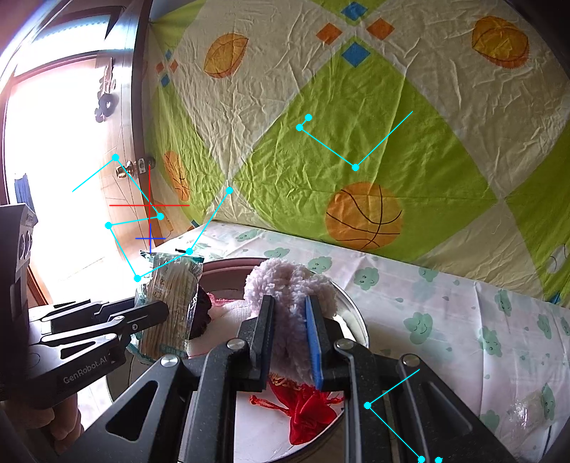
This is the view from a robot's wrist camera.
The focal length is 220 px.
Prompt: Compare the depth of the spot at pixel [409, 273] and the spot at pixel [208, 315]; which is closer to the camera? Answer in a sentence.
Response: Between the spot at pixel [409, 273] and the spot at pixel [208, 315], the lens is nearest to the spot at pixel [208, 315].

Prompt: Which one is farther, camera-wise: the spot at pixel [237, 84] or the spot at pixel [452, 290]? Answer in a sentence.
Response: Of the spot at pixel [237, 84] and the spot at pixel [452, 290], the more remote from the camera is the spot at pixel [237, 84].

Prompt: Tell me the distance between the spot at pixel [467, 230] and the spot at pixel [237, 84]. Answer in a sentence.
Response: The segment joining the spot at pixel [467, 230] and the spot at pixel [237, 84] has a length of 53 centimeters.

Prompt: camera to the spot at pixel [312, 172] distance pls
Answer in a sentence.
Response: From the lens, the spot at pixel [312, 172] is about 38 centimeters away.

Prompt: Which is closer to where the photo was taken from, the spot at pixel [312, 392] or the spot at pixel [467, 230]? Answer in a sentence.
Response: Of the spot at pixel [312, 392] and the spot at pixel [467, 230], the lower depth value goes to the spot at pixel [312, 392].

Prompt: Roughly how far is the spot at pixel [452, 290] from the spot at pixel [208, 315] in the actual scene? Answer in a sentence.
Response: The spot at pixel [208, 315] lies at a distance from the spot at pixel [452, 290] of about 38 centimeters.

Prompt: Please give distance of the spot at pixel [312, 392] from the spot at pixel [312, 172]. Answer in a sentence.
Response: The segment joining the spot at pixel [312, 392] and the spot at pixel [312, 172] has a length of 34 centimeters.

